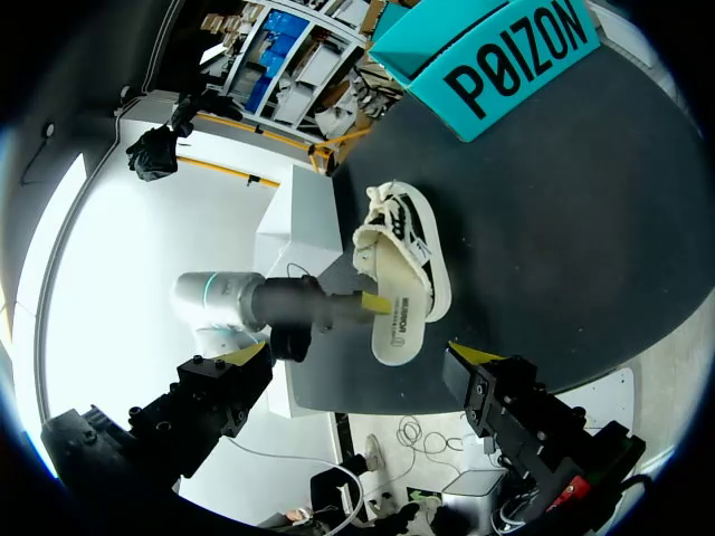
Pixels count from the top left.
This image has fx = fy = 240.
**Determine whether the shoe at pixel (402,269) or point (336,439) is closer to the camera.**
the shoe at pixel (402,269)

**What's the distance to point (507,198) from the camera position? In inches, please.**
11 in

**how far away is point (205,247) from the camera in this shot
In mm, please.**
1489 mm

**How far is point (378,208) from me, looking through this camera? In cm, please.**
37 cm

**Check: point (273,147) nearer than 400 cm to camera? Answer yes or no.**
yes

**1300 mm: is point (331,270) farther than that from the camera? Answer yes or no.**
no

